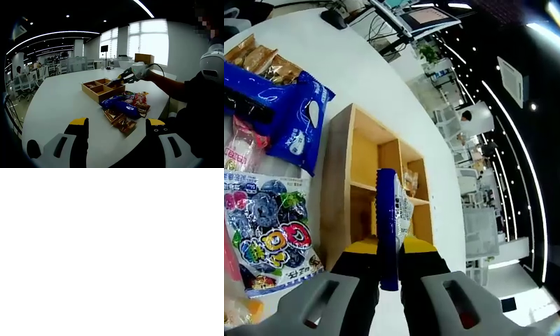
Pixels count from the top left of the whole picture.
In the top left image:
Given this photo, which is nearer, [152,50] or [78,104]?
[78,104]

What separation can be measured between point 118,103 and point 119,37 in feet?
11.664

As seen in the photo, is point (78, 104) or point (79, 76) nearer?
point (78, 104)

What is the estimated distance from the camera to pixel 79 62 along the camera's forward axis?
1266 mm

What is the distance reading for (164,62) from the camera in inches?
75.68

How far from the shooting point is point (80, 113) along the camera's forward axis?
0.260 meters

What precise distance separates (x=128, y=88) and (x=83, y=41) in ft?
19.271

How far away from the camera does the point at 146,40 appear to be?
216.5 cm

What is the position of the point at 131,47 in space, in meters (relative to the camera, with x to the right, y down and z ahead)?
(0.638, -1.547, 2.737)

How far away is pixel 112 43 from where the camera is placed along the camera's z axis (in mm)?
3448

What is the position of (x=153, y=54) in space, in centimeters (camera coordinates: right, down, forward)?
(127.5, -102.7, 215.2)

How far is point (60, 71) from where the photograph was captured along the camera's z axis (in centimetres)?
224.9

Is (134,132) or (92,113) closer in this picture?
(134,132)

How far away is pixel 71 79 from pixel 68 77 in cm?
14.8

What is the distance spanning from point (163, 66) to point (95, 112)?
2411 millimetres

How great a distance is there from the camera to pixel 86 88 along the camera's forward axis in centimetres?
39.6

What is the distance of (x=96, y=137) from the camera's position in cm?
17.0
